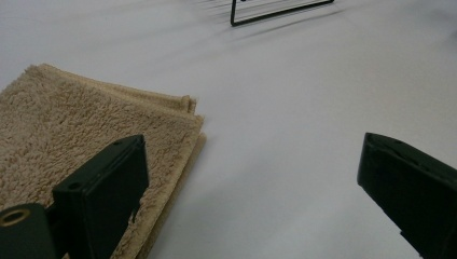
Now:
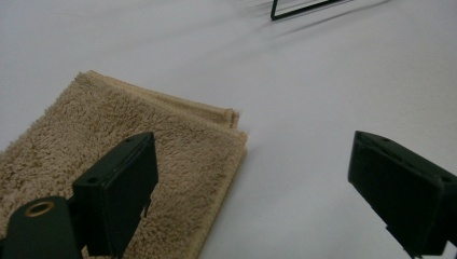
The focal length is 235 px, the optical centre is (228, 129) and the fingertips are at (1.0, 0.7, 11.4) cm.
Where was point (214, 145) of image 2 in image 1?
[171, 129]
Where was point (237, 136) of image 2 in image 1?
[193, 119]
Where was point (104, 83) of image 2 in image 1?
[57, 75]
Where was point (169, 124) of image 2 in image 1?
[126, 112]
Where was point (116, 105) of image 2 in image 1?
[70, 95]
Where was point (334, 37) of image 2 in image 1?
[290, 40]
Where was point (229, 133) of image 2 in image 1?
[185, 117]
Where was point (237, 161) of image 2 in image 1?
[193, 143]
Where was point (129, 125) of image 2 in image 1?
[83, 114]
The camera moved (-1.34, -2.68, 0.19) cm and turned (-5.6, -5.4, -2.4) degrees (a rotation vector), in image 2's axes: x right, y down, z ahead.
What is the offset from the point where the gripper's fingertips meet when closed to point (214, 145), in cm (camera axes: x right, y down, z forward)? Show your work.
In image 1: (171, 129)
Lens distortion: small
With the camera's turn undone = (171, 129) rotated by (5.6, 5.4, 2.4) degrees = (194, 104)
Disparity in y = 104 - 145 = -41 px
Pixels from centre = 104 - 129 = -25 px
Depth = (focal length * move down - pixels from centre * move ahead) / disparity = (235 * (-2.68) - (-25) * 0.19) / (-41) = (-629.8 - (-4.75)) / (-41) = -625.05 / (-41) = 15.2 cm
Right of the camera = (x - centre x) * depth / focal length = (214 - 228) * 15.2 / 235 = -0.9 cm
Down from the camera = (y - centre y) * depth / focal length = (145 - 129) * 15.2 / 235 = 1.0 cm
Offset = (right, down, depth) - fingertips = (-0.9, 1.0, 15.2) - (1.0, 0.7, 11.4) = (-1.9, 0.3, 3.8) cm
Between the fingers? no
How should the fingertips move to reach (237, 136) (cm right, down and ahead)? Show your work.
In image 1: (193, 119)
Lens distortion: small
With the camera's turn undone = (193, 119) rotated by (5.6, 5.4, 2.4) degrees = (216, 95)
Disparity in y = 95 - 136 = -41 px
Pixels from centre = 95 - 129 = -34 px
Depth = (focal length * move down - pixels from centre * move ahead) / disparity = (235 * (-2.68) - (-34) * 0.19) / (-41) = (-629.8 - (-6.46)) / (-41) = -623.34 / (-41) = 15.2 cm
Right of the camera = (x - centre x) * depth / focal length = (237 - 228) * 15.2 / 235 = 0.6 cm
Down from the camera = (y - centre y) * depth / focal length = (136 - 129) * 15.2 / 235 = 0.5 cm
Offset = (right, down, depth) - fingertips = (0.6, 0.5, 15.2) - (1.0, 0.7, 11.4) = (-0.4, -0.2, 3.8) cm
Between the fingers? no
